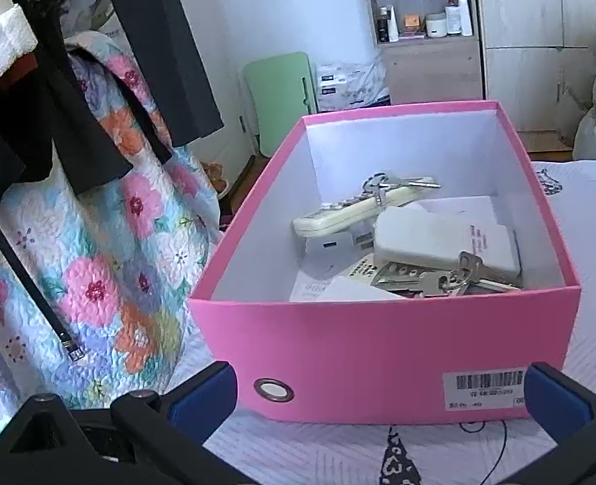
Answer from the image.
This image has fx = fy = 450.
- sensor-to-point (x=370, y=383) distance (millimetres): 235
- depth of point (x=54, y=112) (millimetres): 867
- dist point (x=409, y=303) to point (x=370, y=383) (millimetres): 65
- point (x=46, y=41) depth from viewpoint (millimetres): 826
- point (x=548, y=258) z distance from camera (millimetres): 230
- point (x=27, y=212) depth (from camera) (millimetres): 724
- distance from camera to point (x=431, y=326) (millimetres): 199
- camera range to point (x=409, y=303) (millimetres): 194
